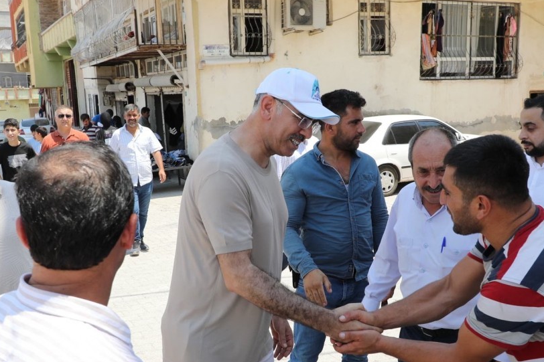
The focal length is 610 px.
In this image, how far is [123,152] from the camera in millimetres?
8237

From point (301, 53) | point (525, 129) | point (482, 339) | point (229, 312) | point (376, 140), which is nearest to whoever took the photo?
point (482, 339)

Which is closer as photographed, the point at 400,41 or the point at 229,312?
the point at 229,312

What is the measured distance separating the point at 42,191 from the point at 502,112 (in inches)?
660

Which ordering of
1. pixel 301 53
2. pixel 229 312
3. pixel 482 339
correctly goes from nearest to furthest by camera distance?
1. pixel 482 339
2. pixel 229 312
3. pixel 301 53

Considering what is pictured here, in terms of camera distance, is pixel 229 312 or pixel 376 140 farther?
pixel 376 140

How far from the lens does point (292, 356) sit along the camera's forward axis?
11.7 feet

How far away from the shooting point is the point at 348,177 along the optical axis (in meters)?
3.57

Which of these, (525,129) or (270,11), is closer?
(525,129)

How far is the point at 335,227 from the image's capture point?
11.5 ft

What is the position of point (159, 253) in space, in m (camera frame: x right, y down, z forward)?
(-1.54, 1.01, 8.38)

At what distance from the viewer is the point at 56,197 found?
1195 mm

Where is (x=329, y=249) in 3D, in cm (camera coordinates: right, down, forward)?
(33, 39, 350)

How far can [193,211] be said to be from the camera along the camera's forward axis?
8.02 ft

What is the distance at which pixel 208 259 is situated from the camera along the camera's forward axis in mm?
2440

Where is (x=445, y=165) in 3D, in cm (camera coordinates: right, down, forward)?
(60, -5, 212)

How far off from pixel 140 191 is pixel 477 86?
429 inches

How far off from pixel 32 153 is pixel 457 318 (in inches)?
265

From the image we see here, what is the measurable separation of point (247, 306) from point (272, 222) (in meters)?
0.36

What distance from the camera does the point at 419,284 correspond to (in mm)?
2886

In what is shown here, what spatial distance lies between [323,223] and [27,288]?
7.95ft

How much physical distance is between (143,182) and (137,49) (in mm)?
6279

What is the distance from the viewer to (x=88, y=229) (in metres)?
1.20
